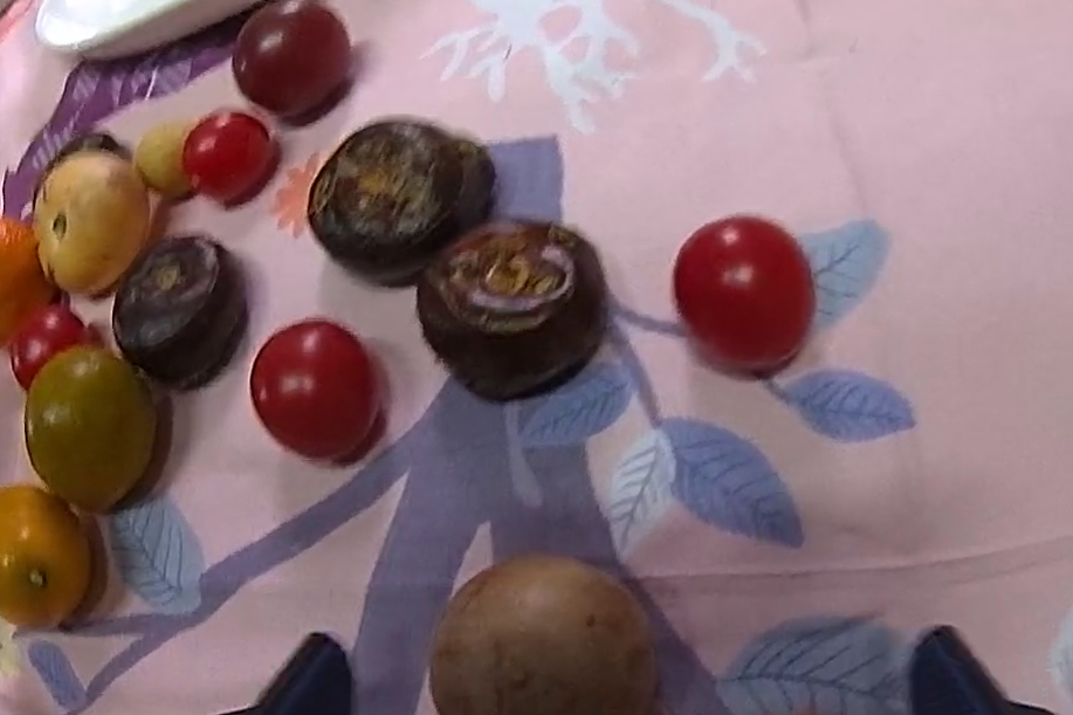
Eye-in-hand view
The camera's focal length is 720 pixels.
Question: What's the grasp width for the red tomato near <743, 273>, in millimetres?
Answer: My estimate is 29 mm.

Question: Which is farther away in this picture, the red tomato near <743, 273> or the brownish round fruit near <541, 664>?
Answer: the red tomato

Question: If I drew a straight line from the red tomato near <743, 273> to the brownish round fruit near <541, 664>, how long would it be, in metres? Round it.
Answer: Close to 0.08 m.

